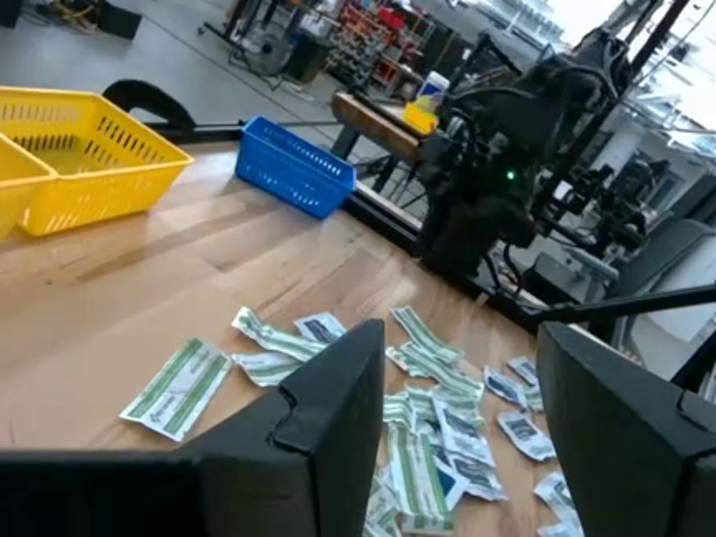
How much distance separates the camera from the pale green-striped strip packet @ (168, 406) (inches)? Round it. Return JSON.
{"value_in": 12}
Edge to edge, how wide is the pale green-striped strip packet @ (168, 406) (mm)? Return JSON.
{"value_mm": 35}
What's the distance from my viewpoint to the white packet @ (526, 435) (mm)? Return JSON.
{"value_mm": 495}
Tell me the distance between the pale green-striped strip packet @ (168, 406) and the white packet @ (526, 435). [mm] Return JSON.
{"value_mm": 320}
